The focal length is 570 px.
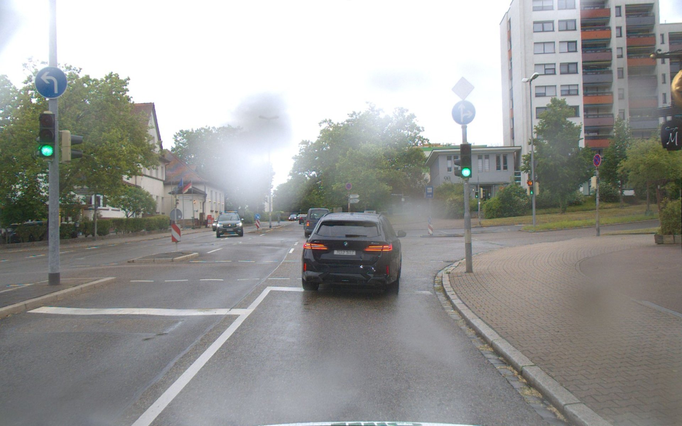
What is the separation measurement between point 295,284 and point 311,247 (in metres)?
0.69

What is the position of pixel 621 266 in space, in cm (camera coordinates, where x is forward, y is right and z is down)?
(1305, 624, 124)

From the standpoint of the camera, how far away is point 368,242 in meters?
10.0

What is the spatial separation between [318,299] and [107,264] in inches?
373

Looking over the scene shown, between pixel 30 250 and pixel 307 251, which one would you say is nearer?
pixel 307 251

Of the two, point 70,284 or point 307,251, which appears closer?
point 307,251

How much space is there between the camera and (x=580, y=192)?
211 ft

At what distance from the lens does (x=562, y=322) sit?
7.46 meters

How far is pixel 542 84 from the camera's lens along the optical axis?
240 ft

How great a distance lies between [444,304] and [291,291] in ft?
8.80

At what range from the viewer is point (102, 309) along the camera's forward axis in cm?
877

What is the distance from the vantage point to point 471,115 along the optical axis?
47.4 feet

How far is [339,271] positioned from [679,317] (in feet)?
16.9

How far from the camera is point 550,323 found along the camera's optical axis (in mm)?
7425

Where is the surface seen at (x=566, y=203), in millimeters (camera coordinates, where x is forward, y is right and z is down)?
(54207, 20723, -512)

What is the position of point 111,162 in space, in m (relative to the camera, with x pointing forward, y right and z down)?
(34.65, -14.19, -2.69)

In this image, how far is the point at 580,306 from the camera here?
8456 mm

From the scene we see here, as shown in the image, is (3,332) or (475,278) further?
(475,278)

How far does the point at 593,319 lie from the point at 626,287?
3.10 meters

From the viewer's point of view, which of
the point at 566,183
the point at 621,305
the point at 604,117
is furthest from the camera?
the point at 604,117

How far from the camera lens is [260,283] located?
468 inches

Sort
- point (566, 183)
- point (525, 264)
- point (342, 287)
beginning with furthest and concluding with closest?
point (566, 183), point (525, 264), point (342, 287)

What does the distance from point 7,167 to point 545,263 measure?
30.4m
